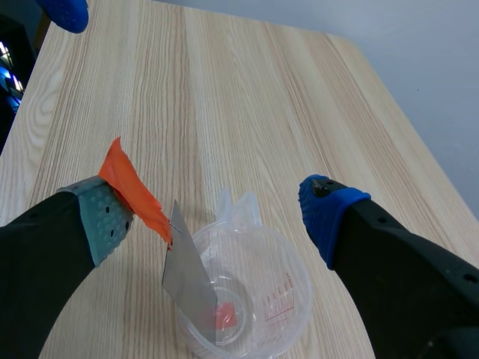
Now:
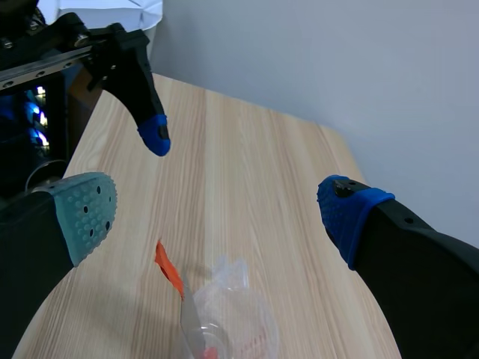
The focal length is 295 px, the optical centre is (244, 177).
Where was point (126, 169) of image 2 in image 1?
[92, 107]
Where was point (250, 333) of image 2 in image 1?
[271, 282]
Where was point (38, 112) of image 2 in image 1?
[10, 76]
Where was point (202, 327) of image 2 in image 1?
[211, 281]
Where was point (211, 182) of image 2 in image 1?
[202, 111]
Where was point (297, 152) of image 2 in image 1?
[304, 67]
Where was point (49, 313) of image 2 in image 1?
hidden
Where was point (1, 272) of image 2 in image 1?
on the gripper
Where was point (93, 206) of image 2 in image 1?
on the gripper
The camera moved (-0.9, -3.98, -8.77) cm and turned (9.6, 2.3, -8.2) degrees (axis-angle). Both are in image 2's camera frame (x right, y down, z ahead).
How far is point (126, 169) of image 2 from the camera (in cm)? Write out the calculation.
Match in image 1: (92, 107)
Lens distortion: small
With the camera's turn undone = (92, 107) rotated by (-9.6, -2.3, 8.2) degrees = (90, 135)
Shift in x = 90 - 126 = -36 px
Pixels from centre = 90 - 244 = -154 px
Depth = (focal length * move right - pixels from centre * move ahead) / shift = (295 * (-0.9) - (-154) * (-8.77)) / (-36) = (-265.5 - 1350.58) / (-36) = -1616.08 / (-36) = 44.9 cm
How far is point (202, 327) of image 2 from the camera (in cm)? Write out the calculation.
Match in image 1: (211, 281)
Lens distortion: small
With the camera's turn undone = (211, 281) rotated by (-9.6, -2.3, 8.2) degrees = (176, 334)
Shift in x = 176 - 202 = -26 px
Pixels from centre = 176 - 244 = -68 px
Depth = (focal length * move right - pixels from centre * move ahead) / shift = (295 * (-0.9) - (-68) * (-8.77)) / (-26) = (-265.5 - 596.36) / (-26) = -861.86 / (-26) = 33.1 cm
